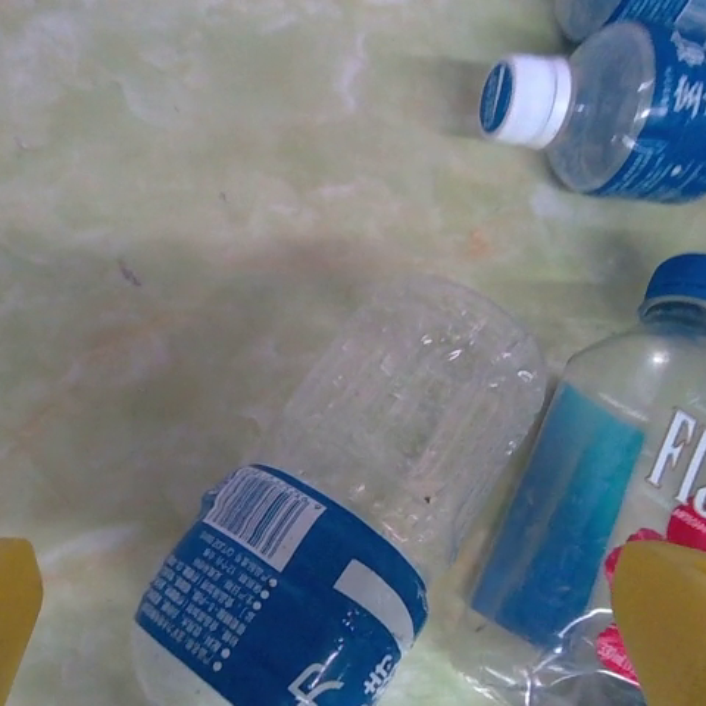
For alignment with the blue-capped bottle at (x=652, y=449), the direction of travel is right.
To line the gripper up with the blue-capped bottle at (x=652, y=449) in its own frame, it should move 0.091 metres to the right and 0.029 metres down.
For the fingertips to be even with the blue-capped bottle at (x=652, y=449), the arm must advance 0.060 metres.
